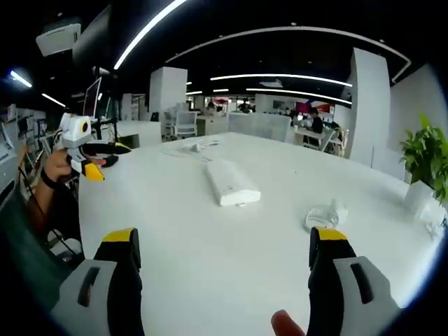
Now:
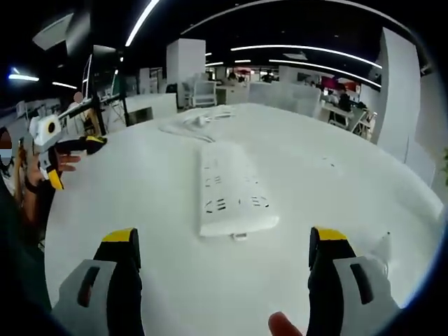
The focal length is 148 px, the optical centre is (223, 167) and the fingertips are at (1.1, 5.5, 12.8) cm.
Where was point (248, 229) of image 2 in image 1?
[245, 200]
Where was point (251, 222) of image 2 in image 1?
[246, 195]
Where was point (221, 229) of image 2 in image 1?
[231, 200]
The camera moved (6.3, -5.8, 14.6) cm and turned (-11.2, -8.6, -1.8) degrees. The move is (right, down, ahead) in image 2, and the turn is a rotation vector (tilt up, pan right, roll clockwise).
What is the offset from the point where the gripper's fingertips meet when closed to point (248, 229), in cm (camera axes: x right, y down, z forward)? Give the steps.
Match in image 1: (245, 200)
Lens distortion: small
With the camera's turn undone = (245, 200) rotated by (11.2, 8.6, 1.8) degrees = (267, 172)
Disparity in y = 172 − 229 = -57 px
Pixels from centre = 172 − 167 = 5 px
Depth = (focal length × move down − pixels from centre × move ahead) / disparity = (148 × (-5.8) − 5 × 14.6) / (-57) = (-858.4 − 73) / (-57) = -931.4 / (-57) = 16.3 cm
Right of the camera ≈ 2.9 cm
Down from the camera ≈ 7.3 cm
Offset = (right, down, depth) − fingertips = (2.9, 7.3, 16.3) − (1.1, 5.5, 12.8) = (1.8, 1.8, 3.5) cm
If I closed now, would that point be between the fingertips? no
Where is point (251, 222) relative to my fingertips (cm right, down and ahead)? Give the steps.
Match in image 1: (246, 195)
Lens distortion: small
With the camera's turn undone = (246, 195) rotated by (11.2, 8.6, 1.8) degrees = (268, 167)
Disparity in y = 167 − 222 = -55 px
Pixels from centre = 167 − 167 = 0 px
Depth = (focal length × move down − pixels from centre × move ahead) / disparity = (148 × (-5.8) − 0 × 14.6) / (-55) = (-858.4 − 0) / (-55) = -858.4 / (-55) = 15.6 cm
Right of the camera ≈ 3.1 cm
Down from the camera ≈ 6.1 cm
Offset = (right, down, depth) − fingertips = (3.1, 6.1, 15.6) − (1.1, 5.5, 12.8) = (2.0, 0.6, 2.8) cm
If I closed now, would that point be between the fingertips? no
